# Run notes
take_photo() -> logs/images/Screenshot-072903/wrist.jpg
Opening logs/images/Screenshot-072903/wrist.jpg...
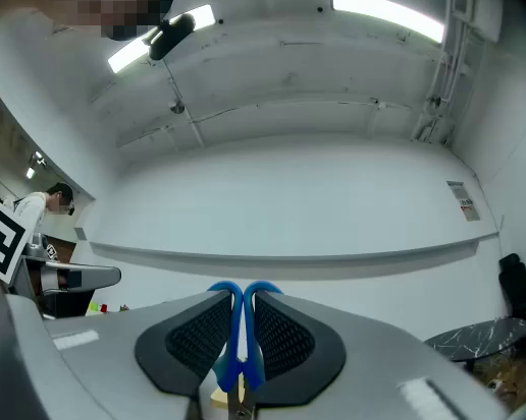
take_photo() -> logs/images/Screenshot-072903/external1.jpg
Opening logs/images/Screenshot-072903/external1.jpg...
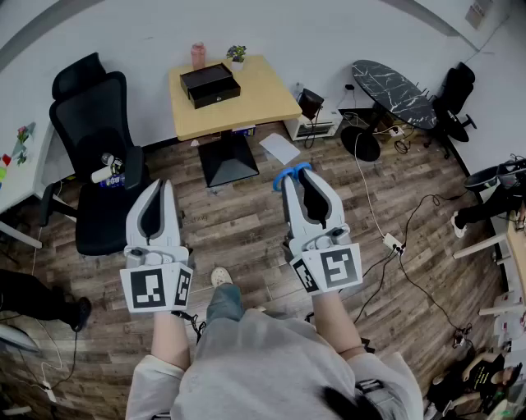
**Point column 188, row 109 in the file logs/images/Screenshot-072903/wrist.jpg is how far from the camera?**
1.69 m

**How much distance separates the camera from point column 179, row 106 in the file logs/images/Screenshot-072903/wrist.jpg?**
1.36 m

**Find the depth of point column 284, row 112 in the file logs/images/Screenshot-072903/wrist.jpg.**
1.69 m

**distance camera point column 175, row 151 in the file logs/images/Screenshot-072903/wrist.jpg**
2.07 m

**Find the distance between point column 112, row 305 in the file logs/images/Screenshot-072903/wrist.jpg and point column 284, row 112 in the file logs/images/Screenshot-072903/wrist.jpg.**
2.97 m

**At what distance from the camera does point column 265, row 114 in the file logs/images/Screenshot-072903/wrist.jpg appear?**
1.72 m

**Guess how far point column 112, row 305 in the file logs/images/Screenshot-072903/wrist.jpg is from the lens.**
1.02 m

